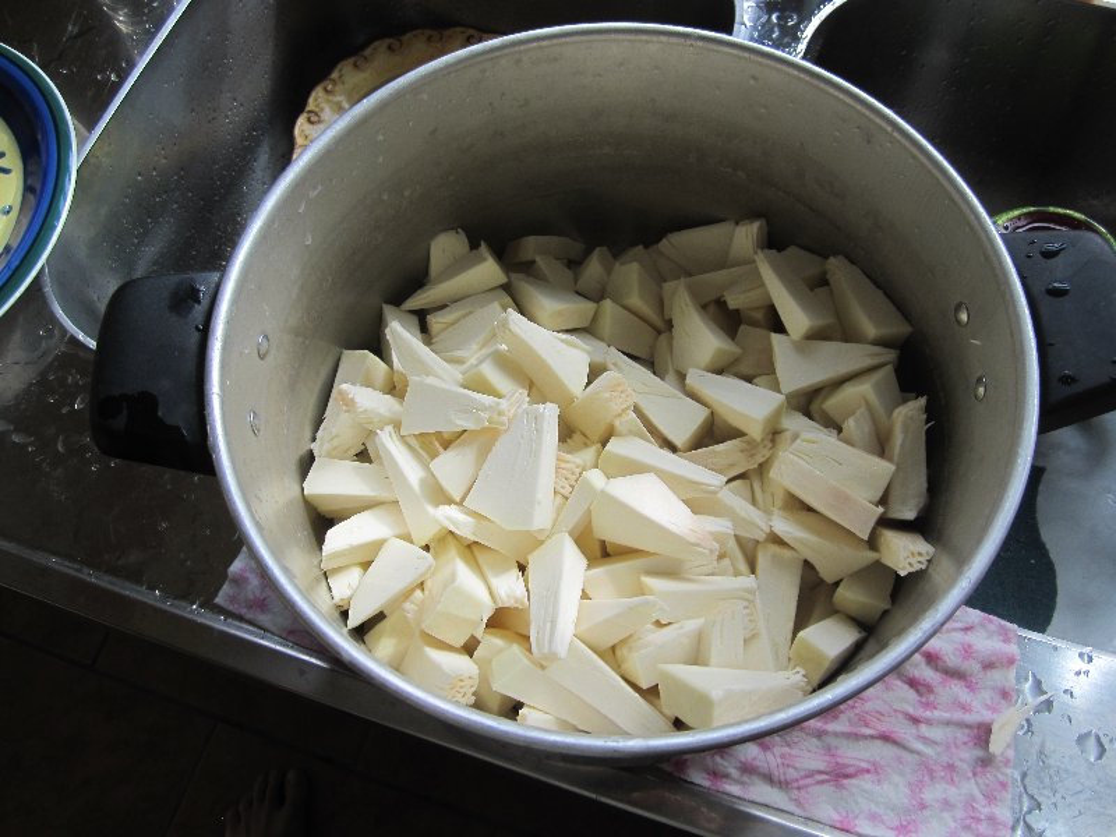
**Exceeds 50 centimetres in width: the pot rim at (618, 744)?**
Nope

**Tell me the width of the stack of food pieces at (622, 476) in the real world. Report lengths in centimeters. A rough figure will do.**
24 centimetres

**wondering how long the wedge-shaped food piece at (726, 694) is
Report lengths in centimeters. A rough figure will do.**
5 centimetres

